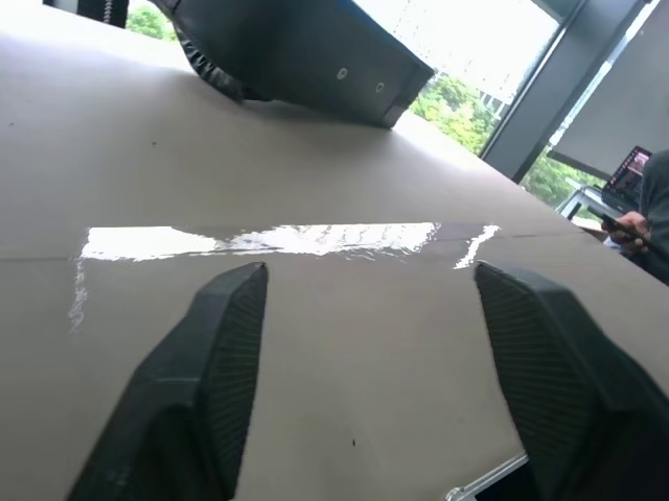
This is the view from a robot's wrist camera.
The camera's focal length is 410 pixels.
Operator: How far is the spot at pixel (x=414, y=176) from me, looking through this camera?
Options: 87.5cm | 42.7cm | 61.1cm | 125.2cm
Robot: 42.7cm
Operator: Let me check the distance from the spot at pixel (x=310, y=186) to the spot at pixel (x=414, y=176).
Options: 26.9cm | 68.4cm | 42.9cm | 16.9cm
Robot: 16.9cm
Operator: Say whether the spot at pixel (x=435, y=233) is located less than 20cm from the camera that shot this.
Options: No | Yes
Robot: No
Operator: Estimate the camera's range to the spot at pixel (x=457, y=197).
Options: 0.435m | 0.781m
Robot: 0.435m
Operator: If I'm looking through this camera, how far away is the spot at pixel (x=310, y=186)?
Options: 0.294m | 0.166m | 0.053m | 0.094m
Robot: 0.294m
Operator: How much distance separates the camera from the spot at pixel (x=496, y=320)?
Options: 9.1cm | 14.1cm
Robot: 9.1cm
